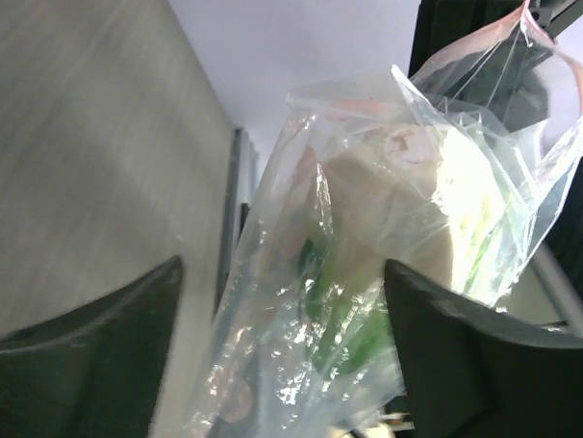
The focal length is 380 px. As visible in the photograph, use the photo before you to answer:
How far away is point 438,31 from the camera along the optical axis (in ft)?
0.782

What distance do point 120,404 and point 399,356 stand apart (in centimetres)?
8.7

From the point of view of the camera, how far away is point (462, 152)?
156mm

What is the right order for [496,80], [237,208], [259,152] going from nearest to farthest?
[496,80] < [237,208] < [259,152]

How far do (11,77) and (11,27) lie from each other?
4.2 cm

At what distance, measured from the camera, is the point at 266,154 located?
34.13 inches

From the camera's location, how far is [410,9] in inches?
24.86

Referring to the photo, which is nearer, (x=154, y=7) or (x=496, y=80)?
(x=496, y=80)

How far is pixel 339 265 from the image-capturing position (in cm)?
14.8

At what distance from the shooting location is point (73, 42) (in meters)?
0.331

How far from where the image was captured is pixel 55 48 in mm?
308

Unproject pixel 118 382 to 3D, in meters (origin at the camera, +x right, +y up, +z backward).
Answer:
(-0.042, -0.040, -0.092)

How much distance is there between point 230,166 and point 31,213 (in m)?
0.435

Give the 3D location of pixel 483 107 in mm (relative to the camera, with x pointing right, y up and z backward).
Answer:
(110, 64, -214)

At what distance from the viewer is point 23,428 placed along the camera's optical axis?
0.062 metres

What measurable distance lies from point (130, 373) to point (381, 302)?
0.094m

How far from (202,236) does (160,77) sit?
210 millimetres

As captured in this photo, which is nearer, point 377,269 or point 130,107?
point 377,269

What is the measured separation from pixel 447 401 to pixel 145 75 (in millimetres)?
465

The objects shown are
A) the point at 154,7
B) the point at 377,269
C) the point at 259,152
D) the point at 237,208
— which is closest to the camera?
the point at 377,269

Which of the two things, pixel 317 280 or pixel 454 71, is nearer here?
pixel 317 280

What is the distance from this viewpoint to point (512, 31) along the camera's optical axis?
201 mm

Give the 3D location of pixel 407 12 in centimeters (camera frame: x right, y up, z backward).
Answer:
(19.8, 35.1, -63.4)
